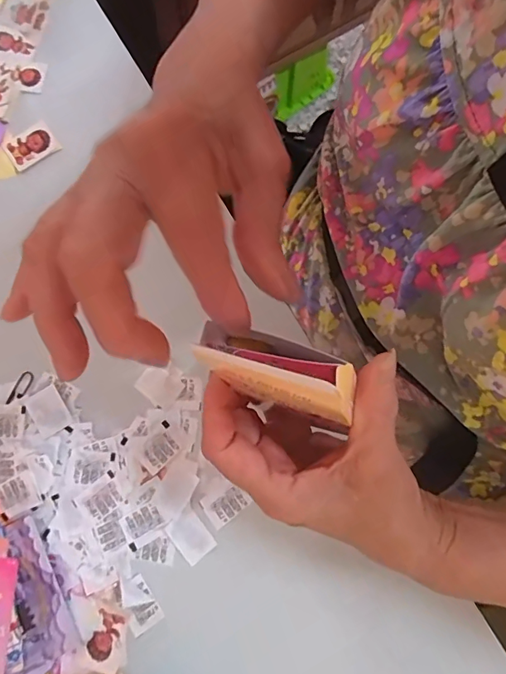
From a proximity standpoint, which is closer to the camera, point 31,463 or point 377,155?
point 377,155

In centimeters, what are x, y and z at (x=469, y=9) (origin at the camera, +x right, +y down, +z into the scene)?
(8.9, -13.4, 17.4)

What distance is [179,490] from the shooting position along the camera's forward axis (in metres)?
0.318

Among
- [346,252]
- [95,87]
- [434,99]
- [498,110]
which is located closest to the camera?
[498,110]

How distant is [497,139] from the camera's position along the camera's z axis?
0.181 metres

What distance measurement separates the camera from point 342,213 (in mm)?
285

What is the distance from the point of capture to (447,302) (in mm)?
227

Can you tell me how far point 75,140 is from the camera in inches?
14.20

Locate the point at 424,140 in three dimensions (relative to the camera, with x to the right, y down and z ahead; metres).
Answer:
(0.083, -0.095, 0.210)

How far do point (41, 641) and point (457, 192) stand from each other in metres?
0.365

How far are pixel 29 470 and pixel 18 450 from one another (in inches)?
0.61

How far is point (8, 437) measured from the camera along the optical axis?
314 millimetres

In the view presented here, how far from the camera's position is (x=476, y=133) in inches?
7.43

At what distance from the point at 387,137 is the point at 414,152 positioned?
0.018m

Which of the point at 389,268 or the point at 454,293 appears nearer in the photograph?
the point at 454,293

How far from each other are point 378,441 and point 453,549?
2.98 inches

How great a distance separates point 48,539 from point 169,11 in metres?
0.699

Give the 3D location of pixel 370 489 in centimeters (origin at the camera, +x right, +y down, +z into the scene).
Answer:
(5.5, 7.1, 21.7)

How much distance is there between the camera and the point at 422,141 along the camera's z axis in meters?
0.211

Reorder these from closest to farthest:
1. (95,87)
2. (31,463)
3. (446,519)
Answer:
1. (446,519)
2. (31,463)
3. (95,87)

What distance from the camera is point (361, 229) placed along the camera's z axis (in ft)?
0.885

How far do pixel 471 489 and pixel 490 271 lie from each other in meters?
0.175

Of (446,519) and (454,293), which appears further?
(446,519)
